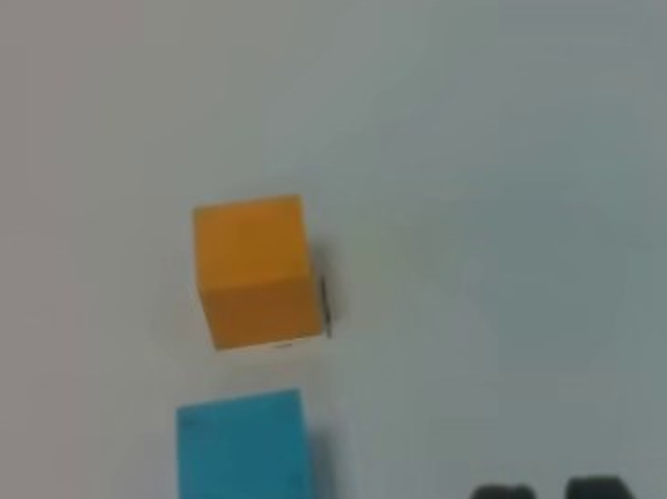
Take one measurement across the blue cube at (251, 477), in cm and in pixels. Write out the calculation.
Actual size ≈ 4.0 cm
Opposite edges: (179, 490), (308, 468)
Size in pixels = √((308 − 179)² + (490 − 468)²) = 131 px
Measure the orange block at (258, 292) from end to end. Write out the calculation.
Actual size ≈ 5.5 cm
Opposite edges: (242, 202), (267, 342)
Size in pixels = √((267 − 242)² + (342 − 202)²) = 142 px
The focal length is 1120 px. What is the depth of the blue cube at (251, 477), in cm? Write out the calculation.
Distance from the camera = focal length × actual size / size in pixels = 1120 × 4.0 / 131 = 34.2 cm
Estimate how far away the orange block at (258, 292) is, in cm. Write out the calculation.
Distance from the camera = focal length × actual size / size in pixels = 1120 × 5.5 / 142 = 43.4 cm
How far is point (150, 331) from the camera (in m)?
0.442
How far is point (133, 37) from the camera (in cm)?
55.3
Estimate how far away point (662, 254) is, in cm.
47.8
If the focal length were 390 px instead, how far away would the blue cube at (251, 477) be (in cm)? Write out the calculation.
Distance from the camera = focal length × actual size / size in pixels = 390 × 4.0 / 131 = 11.9 cm
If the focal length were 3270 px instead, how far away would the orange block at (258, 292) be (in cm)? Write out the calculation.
Distance from the camera = focal length × actual size / size in pixels = 3270 × 5.5 / 142 = 126.7 cm
